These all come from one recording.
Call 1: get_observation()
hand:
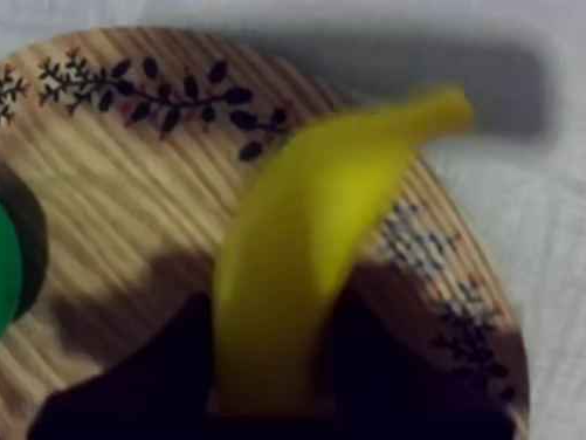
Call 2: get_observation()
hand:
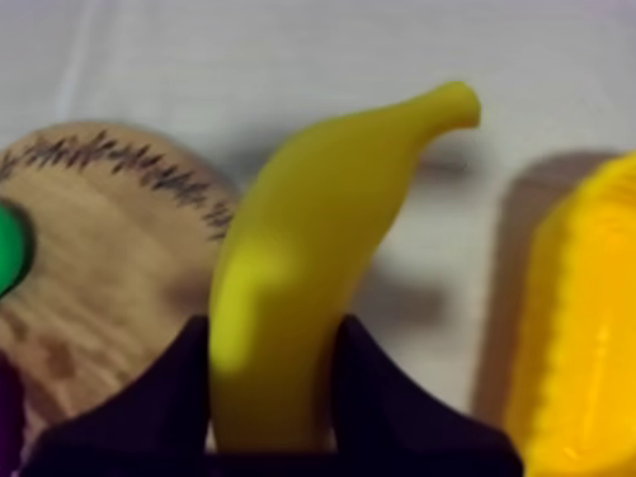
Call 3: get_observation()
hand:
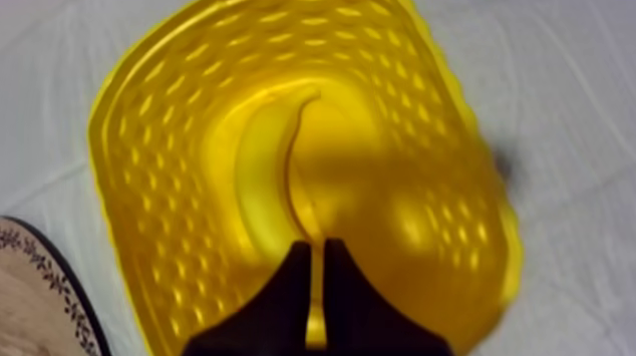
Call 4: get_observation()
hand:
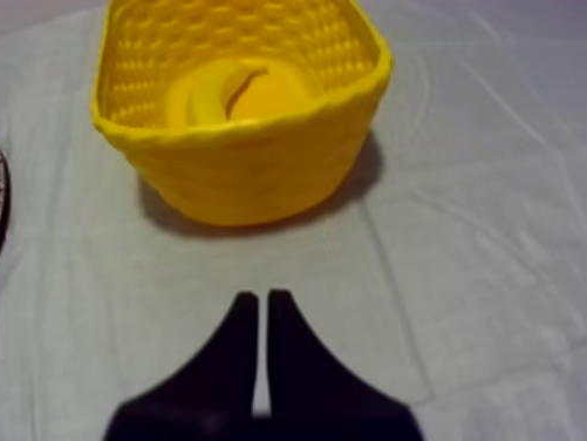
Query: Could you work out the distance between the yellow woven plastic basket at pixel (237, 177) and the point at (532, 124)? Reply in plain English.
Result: Straight-line distance, the yellow woven plastic basket at pixel (237, 177) to the point at (532, 124): 29 cm.
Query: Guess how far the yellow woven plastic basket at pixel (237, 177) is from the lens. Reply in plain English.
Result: In camera coordinates, the yellow woven plastic basket at pixel (237, 177) has a depth of 25 cm.
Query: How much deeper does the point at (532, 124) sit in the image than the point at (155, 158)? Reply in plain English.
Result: The front-to-back separation from the point at (155, 158) back to the point at (532, 124) is 14 cm.
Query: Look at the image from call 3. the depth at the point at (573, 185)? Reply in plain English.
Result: The picture puts the point at (573, 185) at a depth of 25 cm.
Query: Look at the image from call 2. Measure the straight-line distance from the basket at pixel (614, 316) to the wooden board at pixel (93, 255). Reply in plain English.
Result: distance from the basket at pixel (614, 316) to the wooden board at pixel (93, 255) is roughly 35 cm
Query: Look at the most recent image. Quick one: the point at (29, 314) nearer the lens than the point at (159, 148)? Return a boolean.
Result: False
